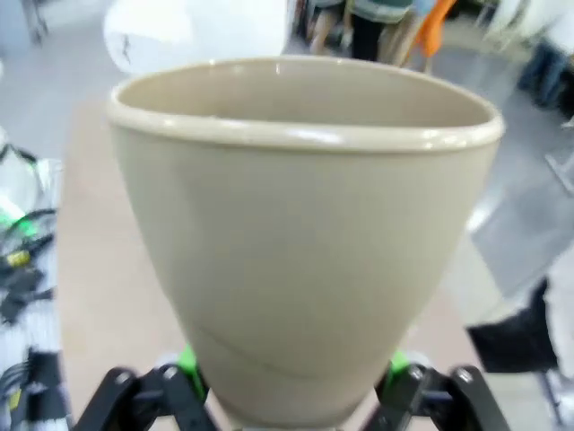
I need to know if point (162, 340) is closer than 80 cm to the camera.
yes

